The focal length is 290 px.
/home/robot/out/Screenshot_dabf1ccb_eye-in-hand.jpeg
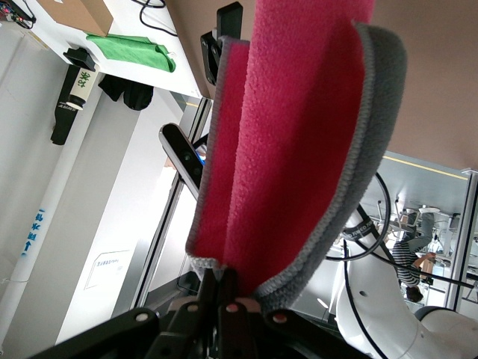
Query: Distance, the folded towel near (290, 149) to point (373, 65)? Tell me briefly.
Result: Looks like 5.3 centimetres.
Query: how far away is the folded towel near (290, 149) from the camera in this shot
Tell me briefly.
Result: That's 15.0 centimetres.
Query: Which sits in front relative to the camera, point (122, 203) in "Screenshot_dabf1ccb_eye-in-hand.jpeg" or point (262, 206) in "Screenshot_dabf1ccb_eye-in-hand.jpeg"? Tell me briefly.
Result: Point (262, 206) in "Screenshot_dabf1ccb_eye-in-hand.jpeg" is in front.
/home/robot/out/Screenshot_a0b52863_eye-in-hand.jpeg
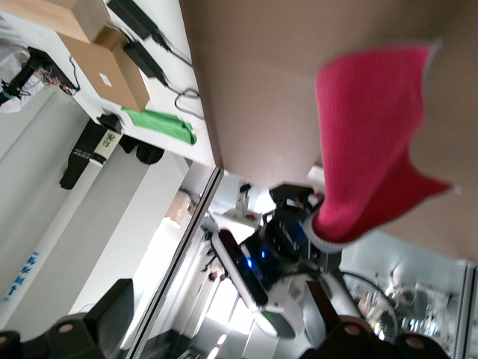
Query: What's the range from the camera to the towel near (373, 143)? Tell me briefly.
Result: 35.2 centimetres or so.
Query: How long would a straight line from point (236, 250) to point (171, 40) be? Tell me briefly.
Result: It's about 55.7 centimetres.
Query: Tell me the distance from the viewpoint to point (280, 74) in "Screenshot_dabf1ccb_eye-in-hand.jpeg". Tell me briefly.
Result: That's 14.9 centimetres.
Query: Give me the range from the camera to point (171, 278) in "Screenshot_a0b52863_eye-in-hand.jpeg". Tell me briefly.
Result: That's 120.3 centimetres.
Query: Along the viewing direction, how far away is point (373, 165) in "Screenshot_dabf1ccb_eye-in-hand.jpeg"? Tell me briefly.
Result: Looks like 13.2 centimetres.
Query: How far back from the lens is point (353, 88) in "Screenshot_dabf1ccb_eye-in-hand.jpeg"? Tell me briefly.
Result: Looks like 14.1 centimetres.
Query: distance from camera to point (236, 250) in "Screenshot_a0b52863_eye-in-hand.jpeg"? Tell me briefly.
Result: Somewhere near 39.6 centimetres.
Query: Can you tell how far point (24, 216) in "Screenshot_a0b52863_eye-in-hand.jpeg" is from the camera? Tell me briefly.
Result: Depth: 234.4 centimetres.
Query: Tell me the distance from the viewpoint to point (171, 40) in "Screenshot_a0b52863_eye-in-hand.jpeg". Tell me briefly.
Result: About 70.1 centimetres.
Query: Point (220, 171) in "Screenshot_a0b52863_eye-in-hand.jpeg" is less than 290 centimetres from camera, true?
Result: yes
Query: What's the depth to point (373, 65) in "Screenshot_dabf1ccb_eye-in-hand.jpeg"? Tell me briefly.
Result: Somewhere near 13.1 centimetres.
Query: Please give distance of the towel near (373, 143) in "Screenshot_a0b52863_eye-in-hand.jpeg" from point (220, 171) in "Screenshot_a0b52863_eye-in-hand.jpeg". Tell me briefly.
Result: It comes to 103.4 centimetres.
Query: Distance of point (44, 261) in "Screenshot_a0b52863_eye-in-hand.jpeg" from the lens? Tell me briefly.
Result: I'd say 231.5 centimetres.
